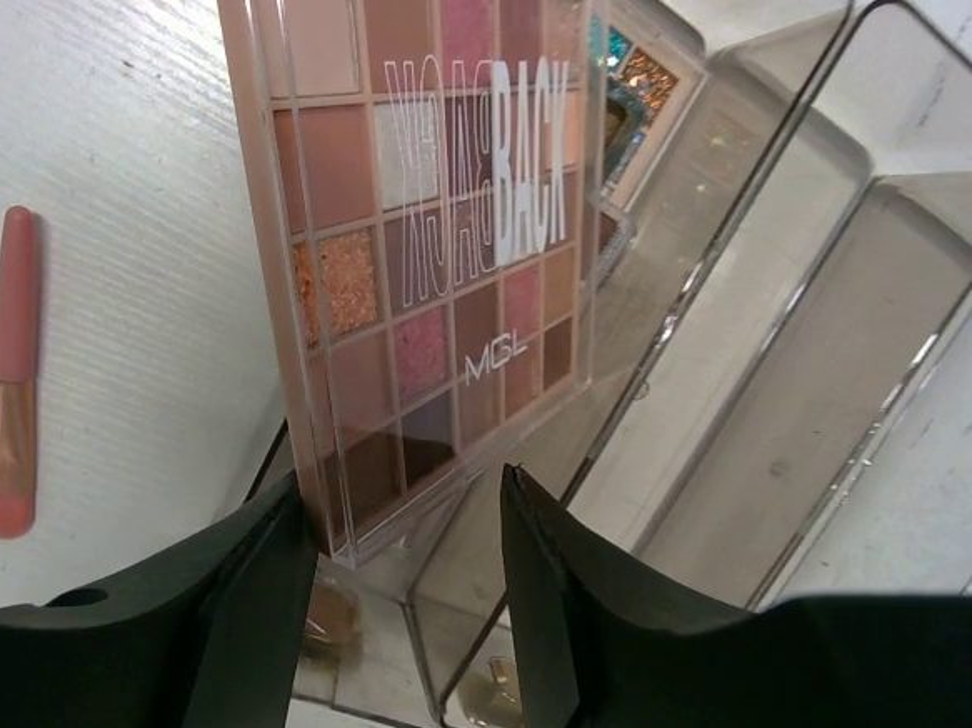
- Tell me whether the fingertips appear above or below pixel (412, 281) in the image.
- Below.
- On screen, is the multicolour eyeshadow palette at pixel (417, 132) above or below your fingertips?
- Above.
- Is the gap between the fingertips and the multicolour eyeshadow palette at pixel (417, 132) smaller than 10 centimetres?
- Yep.
